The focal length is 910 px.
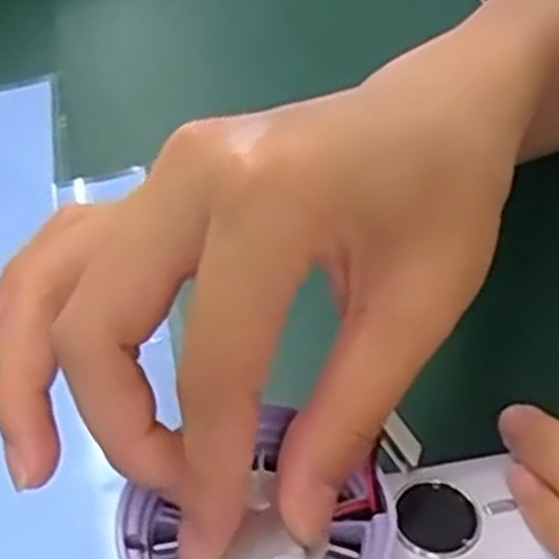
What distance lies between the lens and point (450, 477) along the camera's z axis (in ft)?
0.80

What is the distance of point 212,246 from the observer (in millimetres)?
189

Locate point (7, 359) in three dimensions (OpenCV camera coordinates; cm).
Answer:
(-6.1, 1.8, 20.7)

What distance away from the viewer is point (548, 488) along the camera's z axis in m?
0.22

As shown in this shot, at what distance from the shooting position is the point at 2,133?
0.44 metres

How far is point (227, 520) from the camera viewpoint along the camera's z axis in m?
0.20

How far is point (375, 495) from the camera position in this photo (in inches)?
8.48

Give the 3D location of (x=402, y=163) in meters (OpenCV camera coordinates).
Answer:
(0.027, -0.025, 0.200)

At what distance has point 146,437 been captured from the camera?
201 mm

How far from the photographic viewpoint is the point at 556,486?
0.705ft

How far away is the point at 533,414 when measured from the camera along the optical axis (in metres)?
0.23

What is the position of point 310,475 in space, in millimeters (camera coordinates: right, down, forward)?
(7, 43, 201)

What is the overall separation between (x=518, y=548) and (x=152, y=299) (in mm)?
107

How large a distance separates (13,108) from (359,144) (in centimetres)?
30.0

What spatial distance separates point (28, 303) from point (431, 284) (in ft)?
0.30
